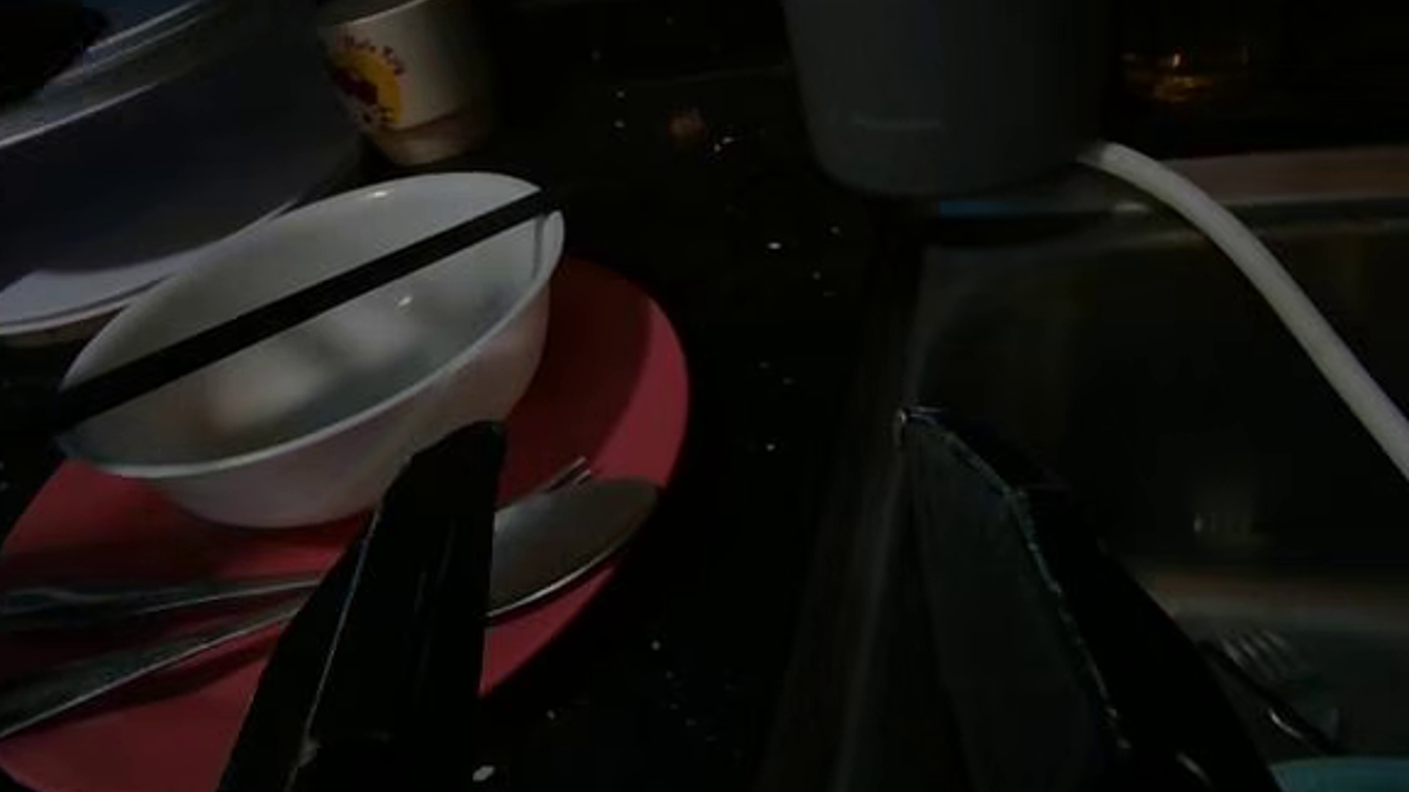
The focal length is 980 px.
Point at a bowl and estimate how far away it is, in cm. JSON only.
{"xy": [410, 344], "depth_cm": 33.3}
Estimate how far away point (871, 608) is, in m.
0.254
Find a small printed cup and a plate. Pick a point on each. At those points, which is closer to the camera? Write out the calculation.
Small printed cup: pixel (403, 45), depth ≈ 46.4 cm
Plate: pixel (145, 751), depth ≈ 22.1 cm
Depths: 22.1 < 46.4
Closer to the camera: plate
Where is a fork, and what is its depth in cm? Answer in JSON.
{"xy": [1259, 659], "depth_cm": 38.0}
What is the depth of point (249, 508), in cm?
25.3
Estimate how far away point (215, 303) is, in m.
0.334
